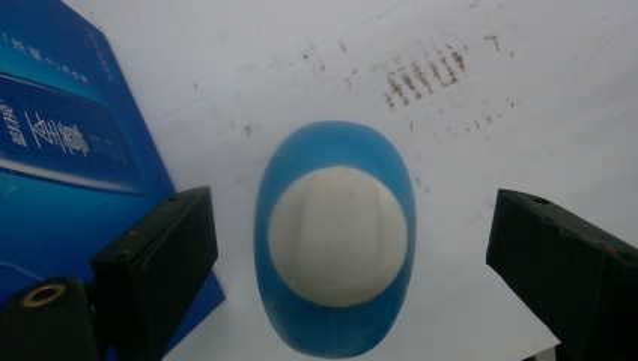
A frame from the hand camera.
Less than 4 centimetres between the lens and the blue bottle at (336, 241)?
no
What's the distance from my viewpoint to pixel (50, 307)? Tell me briefly.
The distance between the lens and pixel (50, 307) is 5.6 centimetres.
Find the distance between pixel (373, 103) and the camera. Tell me briefly.
Pixel (373, 103) is at a depth of 26.6 centimetres.
Compute the norm of the vector from pixel (175, 56) to the blue bottle at (336, 241). Use a full sentence.
A straight line from pixel (175, 56) to the blue bottle at (336, 241) would be 26.6 centimetres long.
Distance from camera: which is greater, pixel (241, 218) or pixel (21, 242)? Use a full sentence.
Of the pair pixel (241, 218) and pixel (21, 242), the one farther out is pixel (241, 218).
how far between pixel (88, 191) and pixel (21, 242)
Use a full sentence.
Taking depth into account, pixel (88, 191) and pixel (21, 242) are 5.0 centimetres apart.
How far away does pixel (175, 56) sit from the point where this was shot? Use a full sentence.
The distance from the camera to pixel (175, 56) comes out to 27.2 centimetres.
How much is the distance from pixel (373, 103) to pixel (50, 307)? Tell me briefly.
The distance of pixel (373, 103) from pixel (50, 307) is about 24.4 centimetres.
